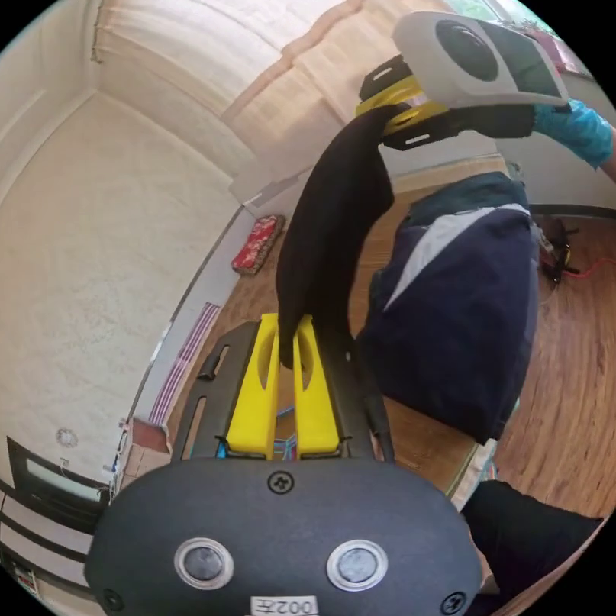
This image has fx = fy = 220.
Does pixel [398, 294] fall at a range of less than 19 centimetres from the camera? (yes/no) no
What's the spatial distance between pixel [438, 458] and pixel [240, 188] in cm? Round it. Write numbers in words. two hundred thirty-four centimetres
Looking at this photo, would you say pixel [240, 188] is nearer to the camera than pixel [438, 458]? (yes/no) no
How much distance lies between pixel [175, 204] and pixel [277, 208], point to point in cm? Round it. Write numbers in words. ninety-five centimetres
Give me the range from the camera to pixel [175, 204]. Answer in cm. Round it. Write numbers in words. one hundred fifty-nine centimetres
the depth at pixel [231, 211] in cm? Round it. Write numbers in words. one hundred ninety-seven centimetres
